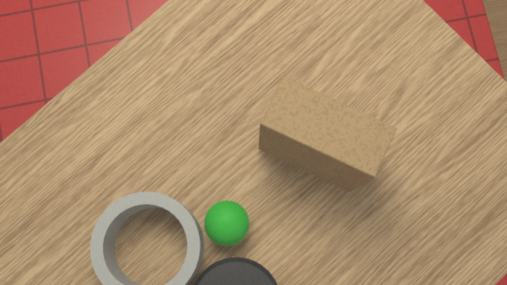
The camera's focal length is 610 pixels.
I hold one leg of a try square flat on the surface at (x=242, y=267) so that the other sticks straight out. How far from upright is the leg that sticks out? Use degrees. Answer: about 0°
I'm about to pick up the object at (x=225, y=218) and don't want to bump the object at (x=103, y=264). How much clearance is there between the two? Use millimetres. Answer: about 5 mm
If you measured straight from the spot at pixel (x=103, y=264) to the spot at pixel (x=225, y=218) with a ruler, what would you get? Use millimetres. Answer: about 116 mm
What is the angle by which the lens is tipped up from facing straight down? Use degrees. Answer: about 10°
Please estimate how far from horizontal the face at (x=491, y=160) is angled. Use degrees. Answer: about 0°
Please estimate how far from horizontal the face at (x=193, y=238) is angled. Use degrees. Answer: about 0°
